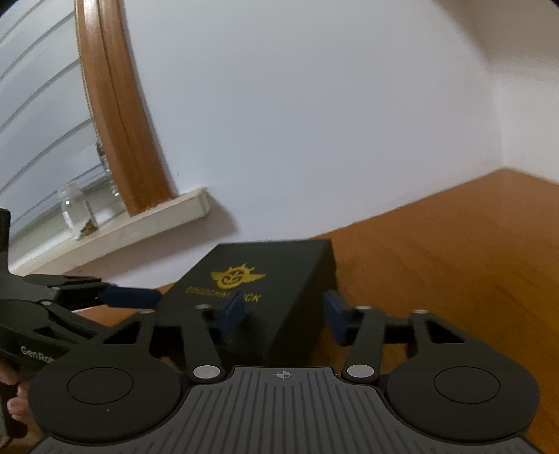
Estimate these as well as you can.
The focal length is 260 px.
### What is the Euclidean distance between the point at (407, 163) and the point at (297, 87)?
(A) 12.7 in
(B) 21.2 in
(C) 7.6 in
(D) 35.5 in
C

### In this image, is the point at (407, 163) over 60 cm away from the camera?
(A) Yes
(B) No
B

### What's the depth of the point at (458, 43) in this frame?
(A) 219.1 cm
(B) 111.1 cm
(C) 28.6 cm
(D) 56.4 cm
C

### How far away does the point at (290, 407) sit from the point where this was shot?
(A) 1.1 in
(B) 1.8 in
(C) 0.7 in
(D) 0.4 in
B

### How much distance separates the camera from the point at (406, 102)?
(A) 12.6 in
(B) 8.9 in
A

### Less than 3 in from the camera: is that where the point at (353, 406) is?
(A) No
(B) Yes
B

